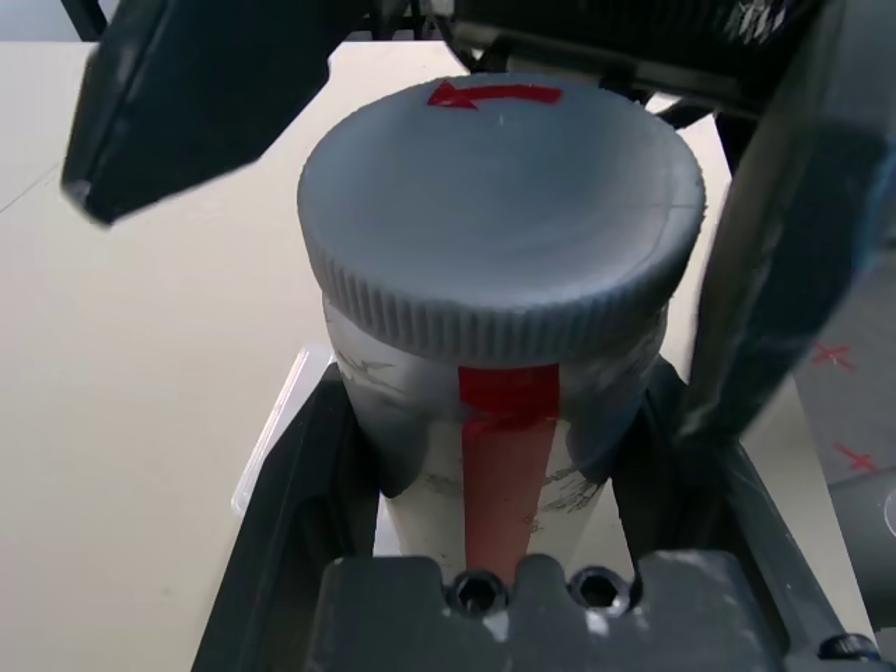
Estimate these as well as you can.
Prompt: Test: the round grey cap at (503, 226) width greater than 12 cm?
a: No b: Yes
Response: a

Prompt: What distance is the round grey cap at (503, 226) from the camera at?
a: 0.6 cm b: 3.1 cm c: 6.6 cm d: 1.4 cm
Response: c

